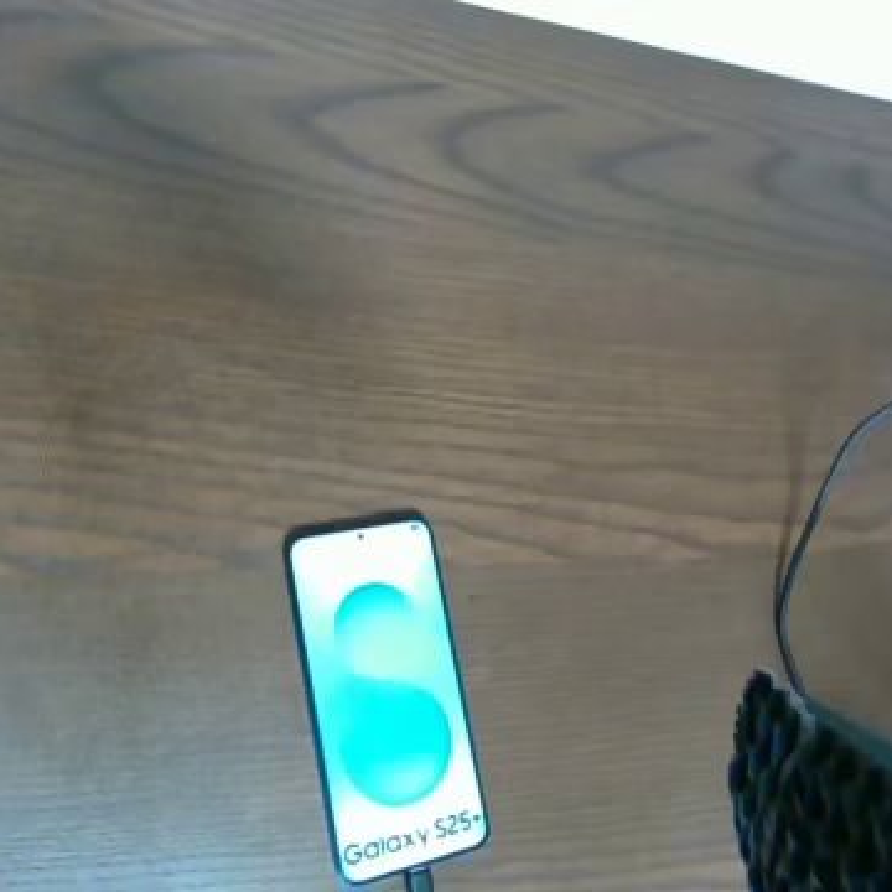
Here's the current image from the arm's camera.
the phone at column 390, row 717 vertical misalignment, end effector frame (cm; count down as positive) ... 20.5
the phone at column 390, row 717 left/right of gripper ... right
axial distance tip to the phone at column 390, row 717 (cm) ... 21.0
